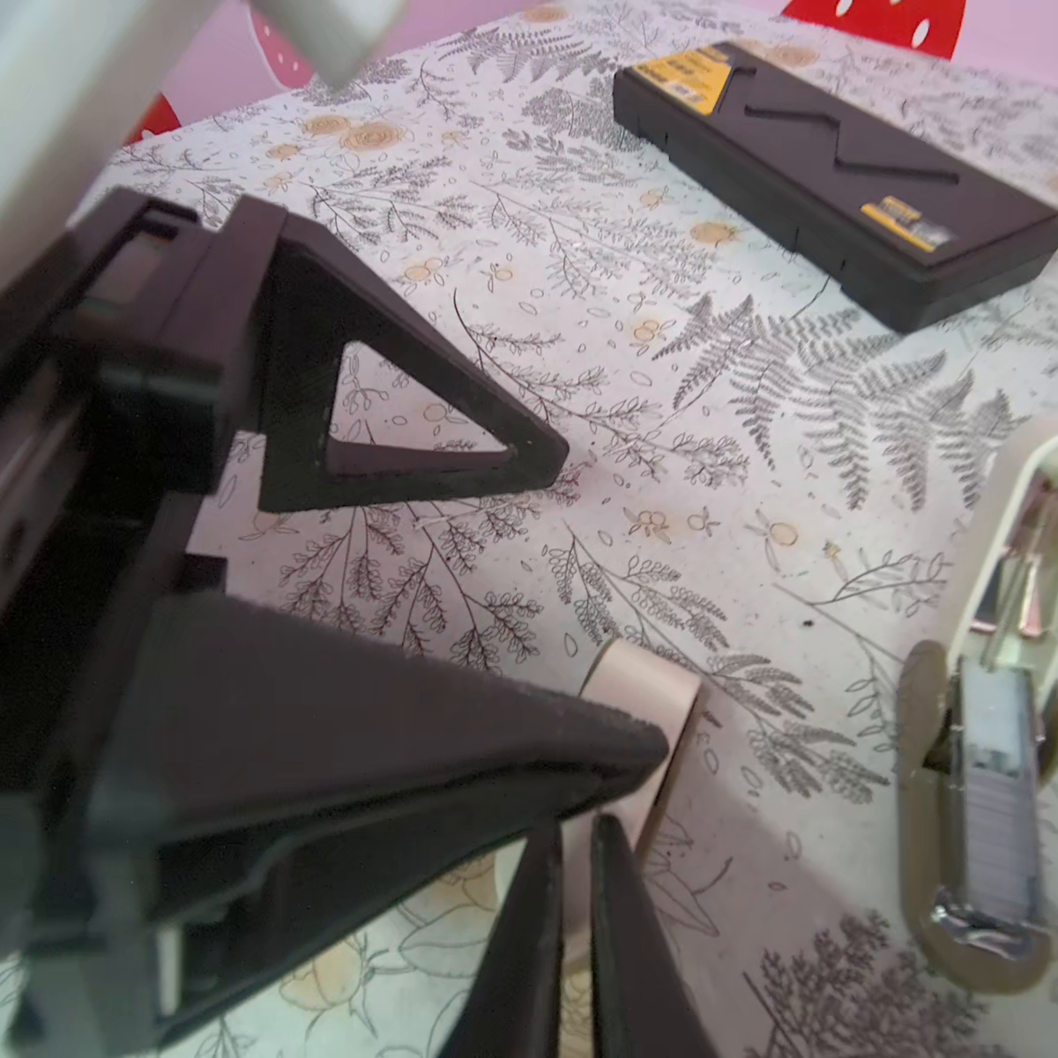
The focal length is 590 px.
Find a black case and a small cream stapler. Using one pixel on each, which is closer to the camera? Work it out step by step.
Black case: pixel (800, 160), depth ≈ 28.6 cm
Small cream stapler: pixel (982, 707), depth ≈ 13.6 cm
Depths: 13.6 < 28.6
Answer: small cream stapler
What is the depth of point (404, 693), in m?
0.067
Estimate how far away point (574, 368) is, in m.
0.242
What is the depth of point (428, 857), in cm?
9.1
